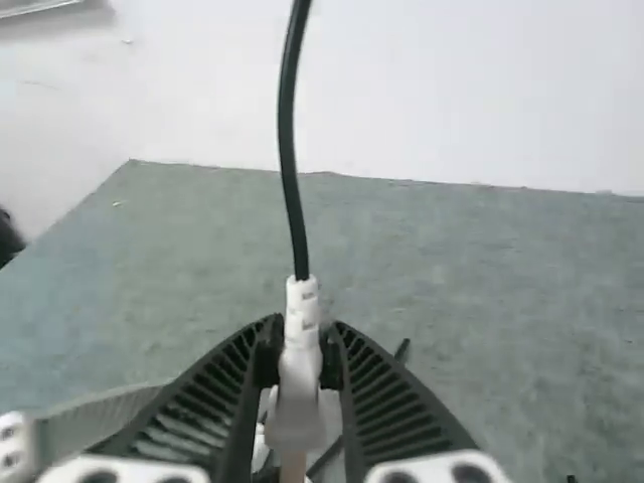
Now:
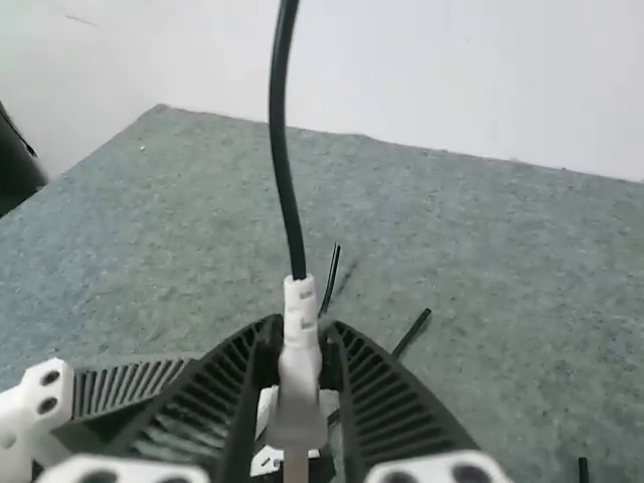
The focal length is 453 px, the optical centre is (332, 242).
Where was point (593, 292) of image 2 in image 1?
[564, 306]
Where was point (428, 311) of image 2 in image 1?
[407, 341]
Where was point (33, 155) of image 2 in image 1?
[9, 220]
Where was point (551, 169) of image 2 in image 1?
[513, 189]
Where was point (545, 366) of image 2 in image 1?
[526, 385]
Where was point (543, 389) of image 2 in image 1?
[526, 409]
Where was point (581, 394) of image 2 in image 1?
[562, 410]
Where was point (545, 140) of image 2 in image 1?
[504, 162]
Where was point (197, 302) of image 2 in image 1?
[180, 355]
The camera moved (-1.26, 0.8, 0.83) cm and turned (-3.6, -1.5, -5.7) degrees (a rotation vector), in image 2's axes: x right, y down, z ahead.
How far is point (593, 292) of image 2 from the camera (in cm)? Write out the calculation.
In image 1: (564, 306)
Lens distortion: small
Without the rotation = (564, 306) rotated by (3.6, 1.5, 5.7) degrees = (571, 301)
Shift in x = 571 - 593 = -22 px
Pixels from centre = 571 - 332 = 239 px
Depth = (focal length × move right - pixels from centre × move ahead) / shift = (453 × (-1.26) - 239 × 0.83) / (-22) = (-570.78 - 198.37) / (-22) = -769.15 / (-22) = 35.0 cm
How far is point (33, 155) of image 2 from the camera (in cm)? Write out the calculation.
In image 1: (9, 220)
Lens distortion: small
Without the rotation = (9, 220) rotated by (3.6, 1.5, 5.7) degrees = (29, 161)
Shift in y = 161 - 155 = 6 px, too small to triangulate
Depth ≈ 111.1 cm
